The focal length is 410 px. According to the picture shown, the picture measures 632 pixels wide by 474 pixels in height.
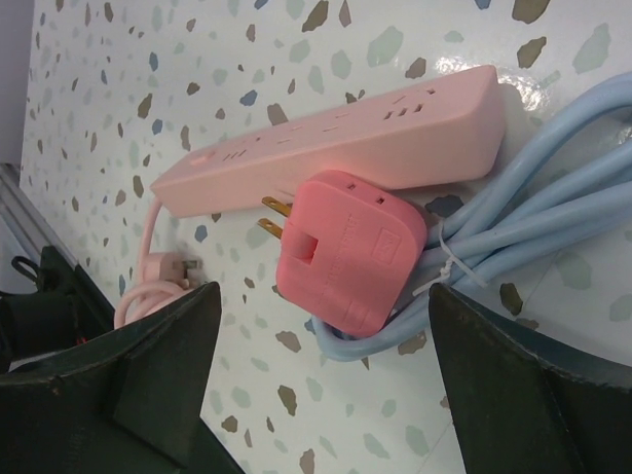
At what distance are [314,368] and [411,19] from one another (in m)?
0.193

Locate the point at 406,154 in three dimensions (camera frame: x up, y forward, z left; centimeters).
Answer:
(3.0, 14.7, -3.3)

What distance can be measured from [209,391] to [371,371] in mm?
152

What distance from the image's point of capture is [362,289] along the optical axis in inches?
6.52

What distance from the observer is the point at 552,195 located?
0.139 metres

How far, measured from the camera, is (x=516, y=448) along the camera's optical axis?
77mm

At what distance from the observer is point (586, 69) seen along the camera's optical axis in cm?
14.6

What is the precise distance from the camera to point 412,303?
0.167 metres

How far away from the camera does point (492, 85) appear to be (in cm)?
14.4

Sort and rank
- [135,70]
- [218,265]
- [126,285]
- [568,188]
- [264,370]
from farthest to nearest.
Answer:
1. [126,285]
2. [135,70]
3. [218,265]
4. [264,370]
5. [568,188]

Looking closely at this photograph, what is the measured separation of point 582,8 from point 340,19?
113 mm

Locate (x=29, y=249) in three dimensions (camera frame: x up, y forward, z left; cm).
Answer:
(-1.6, 52.8, 37.1)

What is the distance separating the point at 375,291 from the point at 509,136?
8.5 centimetres

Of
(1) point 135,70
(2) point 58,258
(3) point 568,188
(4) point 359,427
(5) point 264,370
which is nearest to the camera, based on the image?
(3) point 568,188

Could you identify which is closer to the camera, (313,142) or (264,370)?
(313,142)

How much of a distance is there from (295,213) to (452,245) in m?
0.064

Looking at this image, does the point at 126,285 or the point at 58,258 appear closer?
the point at 126,285

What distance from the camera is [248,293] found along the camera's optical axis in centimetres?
27.3

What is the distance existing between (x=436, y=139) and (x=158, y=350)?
4.26 inches

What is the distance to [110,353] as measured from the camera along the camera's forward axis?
0.085 m

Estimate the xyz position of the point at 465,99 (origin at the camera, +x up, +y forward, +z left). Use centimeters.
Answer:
(4.8, 13.8, -5.1)

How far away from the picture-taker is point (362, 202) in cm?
15.4

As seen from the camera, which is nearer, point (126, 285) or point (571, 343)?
point (571, 343)
